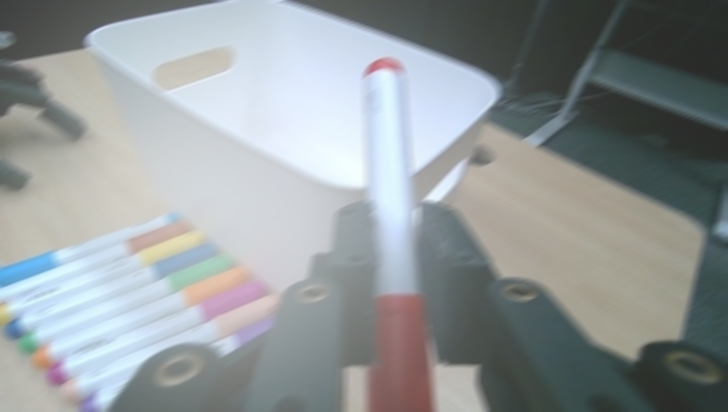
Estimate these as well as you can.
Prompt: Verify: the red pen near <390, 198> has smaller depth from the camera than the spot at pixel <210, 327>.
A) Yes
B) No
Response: A

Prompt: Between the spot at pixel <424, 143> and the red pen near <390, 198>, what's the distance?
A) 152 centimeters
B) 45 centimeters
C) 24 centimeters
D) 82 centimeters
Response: C

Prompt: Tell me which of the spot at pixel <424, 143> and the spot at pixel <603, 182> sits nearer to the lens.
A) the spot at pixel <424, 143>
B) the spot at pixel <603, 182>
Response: A

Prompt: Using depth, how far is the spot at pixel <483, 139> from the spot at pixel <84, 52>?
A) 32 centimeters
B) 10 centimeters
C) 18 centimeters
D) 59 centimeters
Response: D

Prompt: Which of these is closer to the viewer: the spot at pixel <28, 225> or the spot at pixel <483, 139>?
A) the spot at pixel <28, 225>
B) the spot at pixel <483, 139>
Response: A

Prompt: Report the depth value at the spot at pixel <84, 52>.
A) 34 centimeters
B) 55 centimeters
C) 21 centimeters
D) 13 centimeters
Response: B

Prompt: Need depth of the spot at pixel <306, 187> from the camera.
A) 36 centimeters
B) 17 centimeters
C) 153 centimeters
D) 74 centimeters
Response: B

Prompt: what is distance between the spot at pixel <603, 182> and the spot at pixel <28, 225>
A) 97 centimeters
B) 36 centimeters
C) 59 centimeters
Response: C

